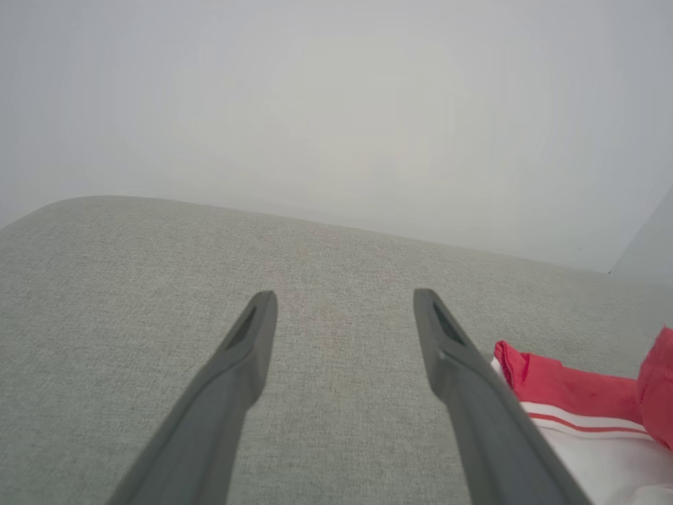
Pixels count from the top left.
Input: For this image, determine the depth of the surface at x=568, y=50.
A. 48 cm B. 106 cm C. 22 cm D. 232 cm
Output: A
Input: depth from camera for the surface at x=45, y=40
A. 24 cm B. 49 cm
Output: B
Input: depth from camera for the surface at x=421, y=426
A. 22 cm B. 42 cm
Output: A
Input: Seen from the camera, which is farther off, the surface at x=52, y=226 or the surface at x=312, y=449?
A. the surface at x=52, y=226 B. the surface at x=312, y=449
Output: A
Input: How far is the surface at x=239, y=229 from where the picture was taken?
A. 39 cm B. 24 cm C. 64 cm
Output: A
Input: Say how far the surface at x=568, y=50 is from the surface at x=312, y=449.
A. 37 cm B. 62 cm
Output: B
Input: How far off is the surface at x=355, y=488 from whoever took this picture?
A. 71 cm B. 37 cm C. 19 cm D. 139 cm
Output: C
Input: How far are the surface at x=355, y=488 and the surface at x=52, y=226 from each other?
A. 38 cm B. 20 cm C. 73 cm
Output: A
